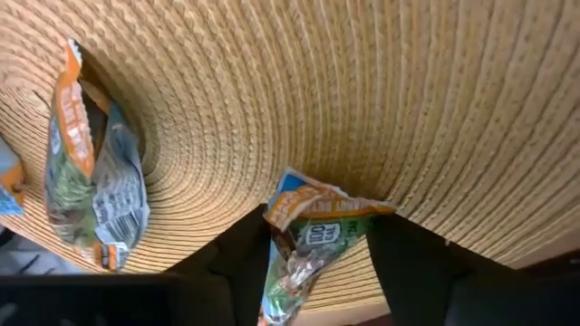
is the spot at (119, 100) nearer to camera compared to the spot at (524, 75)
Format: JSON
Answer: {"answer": false}
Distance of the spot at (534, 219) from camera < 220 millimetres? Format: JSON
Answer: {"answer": true}
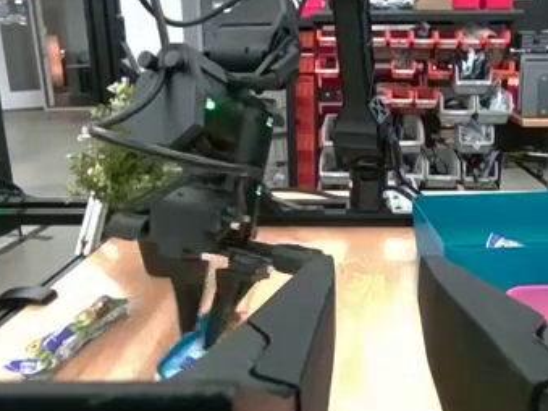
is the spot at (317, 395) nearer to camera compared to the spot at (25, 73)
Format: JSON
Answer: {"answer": true}
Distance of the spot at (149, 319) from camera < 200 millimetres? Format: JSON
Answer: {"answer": false}
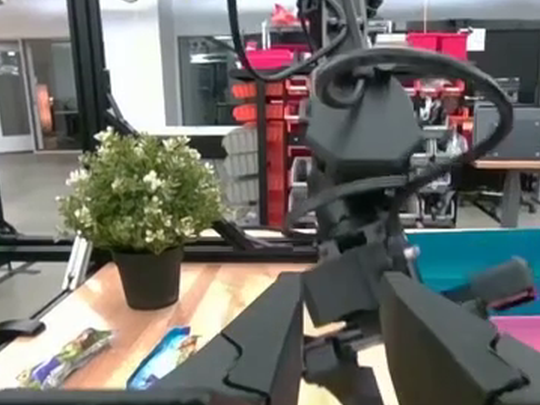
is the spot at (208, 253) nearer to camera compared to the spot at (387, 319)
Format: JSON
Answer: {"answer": false}
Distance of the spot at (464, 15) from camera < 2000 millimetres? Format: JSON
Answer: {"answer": false}
